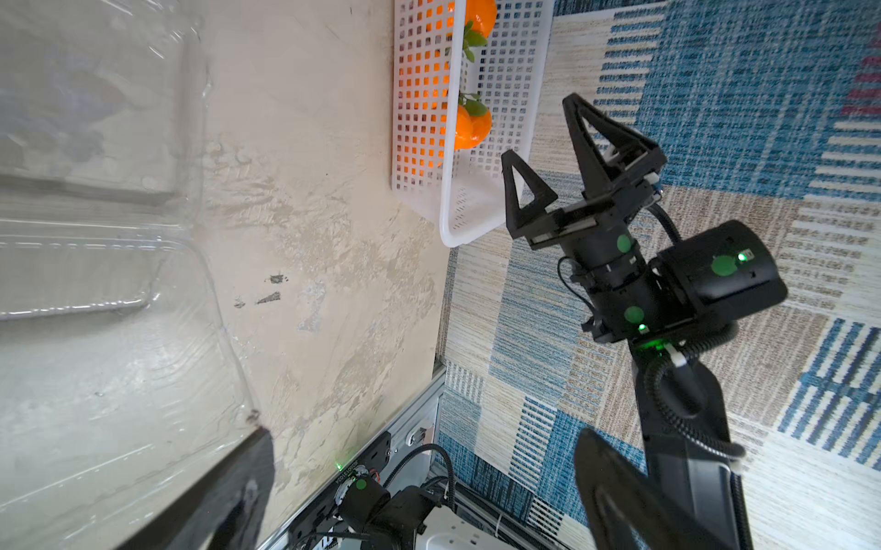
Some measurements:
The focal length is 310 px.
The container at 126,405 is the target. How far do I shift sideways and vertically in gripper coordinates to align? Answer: 21.4cm left; 9.4cm down
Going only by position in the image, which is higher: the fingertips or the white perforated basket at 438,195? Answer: The white perforated basket at 438,195
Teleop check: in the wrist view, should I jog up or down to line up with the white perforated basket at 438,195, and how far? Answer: 0.3cm up
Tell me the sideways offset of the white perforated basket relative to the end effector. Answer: 1.3cm right
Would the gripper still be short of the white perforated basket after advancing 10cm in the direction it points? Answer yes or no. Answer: Yes
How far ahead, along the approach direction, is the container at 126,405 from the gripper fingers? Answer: Around 9.2cm
